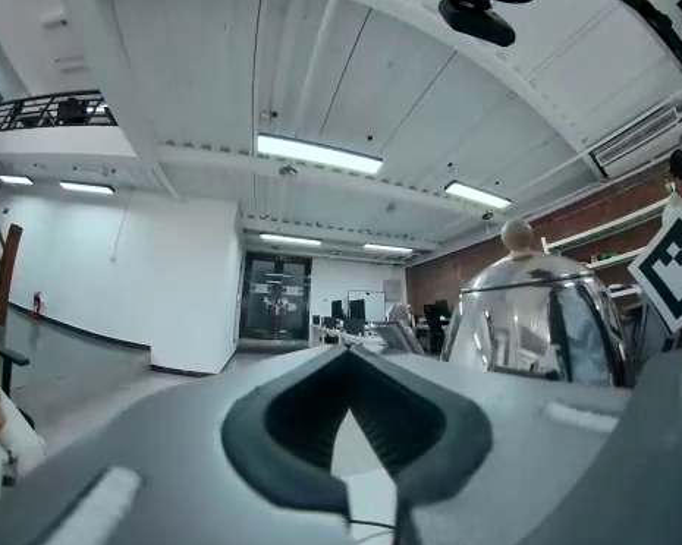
pixel (258, 261) distance from viewpoint (m): 4.90
pixel (522, 154) distance from viewpoint (m): 2.06
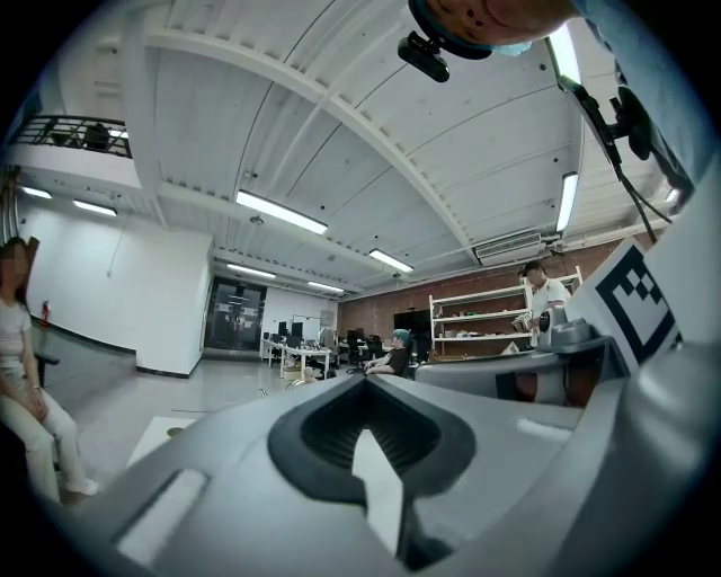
pixel (482, 335) distance from viewpoint (m): 2.91
pixel (406, 285) distance from viewpoint (m): 4.95
